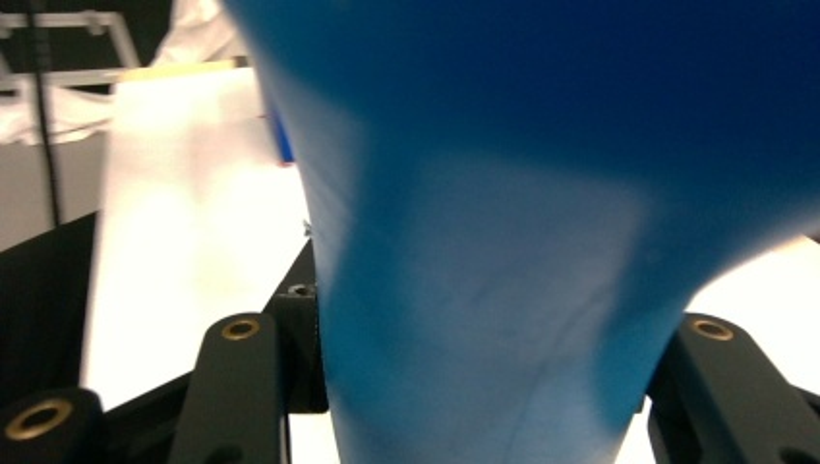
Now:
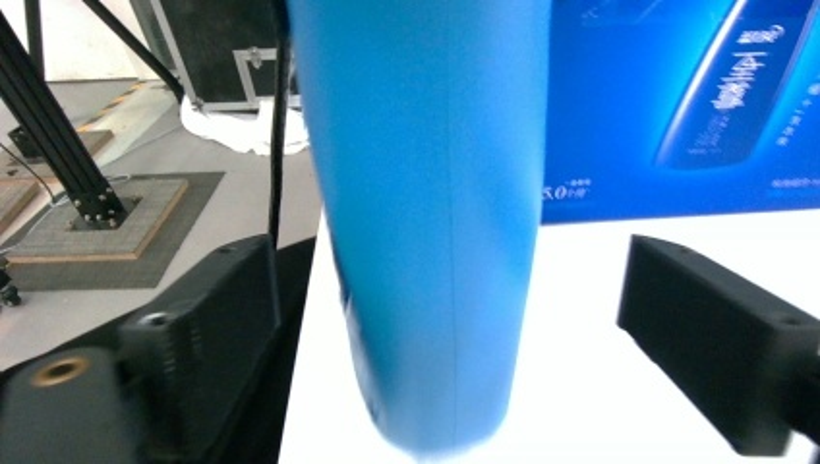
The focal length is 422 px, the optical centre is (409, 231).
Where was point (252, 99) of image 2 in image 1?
[3, 77]
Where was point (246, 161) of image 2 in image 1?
[15, 153]
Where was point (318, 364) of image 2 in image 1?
[116, 288]
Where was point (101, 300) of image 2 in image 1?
out of view
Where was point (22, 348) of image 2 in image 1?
out of view
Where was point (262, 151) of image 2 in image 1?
[32, 142]
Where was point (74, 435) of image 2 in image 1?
on the gripper
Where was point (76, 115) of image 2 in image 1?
out of view
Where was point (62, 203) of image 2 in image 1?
out of view
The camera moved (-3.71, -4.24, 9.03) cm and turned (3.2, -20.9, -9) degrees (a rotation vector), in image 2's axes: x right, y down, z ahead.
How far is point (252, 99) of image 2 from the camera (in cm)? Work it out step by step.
In image 1: (3, 77)
Lens distortion: small
Without the rotation = (3, 77) rotated by (-3.2, 20.9, 9) degrees = (253, 95)
Disparity in y = 95 − 99 = -4 px, too small to triangulate
Depth ≈ 177.8 cm
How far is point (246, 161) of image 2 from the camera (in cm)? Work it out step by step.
In image 1: (15, 153)
Lens distortion: small
Without the rotation = (15, 153) rotated by (-3.2, 20.9, 9) degrees = (250, 154)
Disparity in y = 154 − 161 = -7 px, too small to triangulate
Depth ≈ 165.6 cm
